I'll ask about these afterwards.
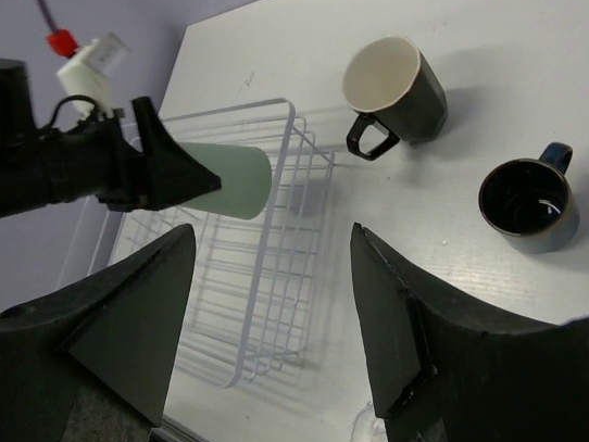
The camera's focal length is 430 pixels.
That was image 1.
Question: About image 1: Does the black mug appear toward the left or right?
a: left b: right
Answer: b

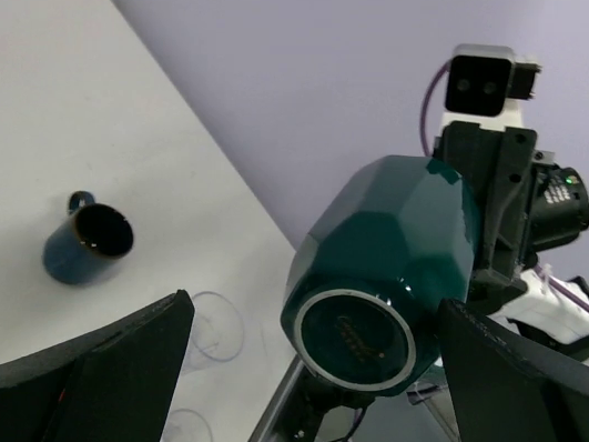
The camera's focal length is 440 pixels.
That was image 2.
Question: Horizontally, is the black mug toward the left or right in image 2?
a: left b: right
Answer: a

